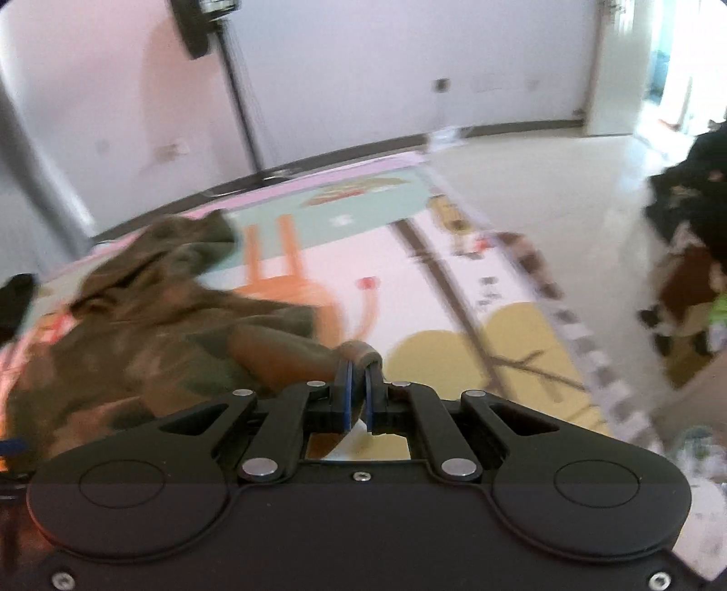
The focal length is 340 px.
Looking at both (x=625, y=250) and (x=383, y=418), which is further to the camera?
(x=625, y=250)

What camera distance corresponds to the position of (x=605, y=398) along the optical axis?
0.322m

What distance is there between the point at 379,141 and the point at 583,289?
3.740 ft

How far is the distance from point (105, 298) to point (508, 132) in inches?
80.55

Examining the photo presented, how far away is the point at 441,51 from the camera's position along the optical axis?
4.172ft

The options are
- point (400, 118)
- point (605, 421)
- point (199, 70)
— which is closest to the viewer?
point (605, 421)

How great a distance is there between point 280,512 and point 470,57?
5.964 feet

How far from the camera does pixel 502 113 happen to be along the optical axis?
5.307 feet

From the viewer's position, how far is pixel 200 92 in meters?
1.066

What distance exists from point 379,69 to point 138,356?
144.5cm

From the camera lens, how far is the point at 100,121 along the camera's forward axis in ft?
3.086

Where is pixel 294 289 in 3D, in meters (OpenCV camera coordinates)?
(-0.095, -0.001, 0.433)

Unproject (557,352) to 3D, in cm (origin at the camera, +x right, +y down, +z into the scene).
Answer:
(22.4, 7.3, 35.1)

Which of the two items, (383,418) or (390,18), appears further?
(390,18)

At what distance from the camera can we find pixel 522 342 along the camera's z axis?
1.188 feet

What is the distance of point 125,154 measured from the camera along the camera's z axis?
1.096 metres

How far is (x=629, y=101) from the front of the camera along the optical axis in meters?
1.646

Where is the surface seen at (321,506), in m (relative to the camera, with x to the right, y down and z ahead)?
(-0.007, 0.033, 0.044)

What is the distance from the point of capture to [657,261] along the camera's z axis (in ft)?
3.646

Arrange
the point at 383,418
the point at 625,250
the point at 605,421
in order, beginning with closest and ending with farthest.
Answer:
the point at 383,418, the point at 605,421, the point at 625,250

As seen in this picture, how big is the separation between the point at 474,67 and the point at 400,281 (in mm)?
1533

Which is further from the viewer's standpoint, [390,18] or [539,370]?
[390,18]

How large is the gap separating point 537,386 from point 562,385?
3.2cm
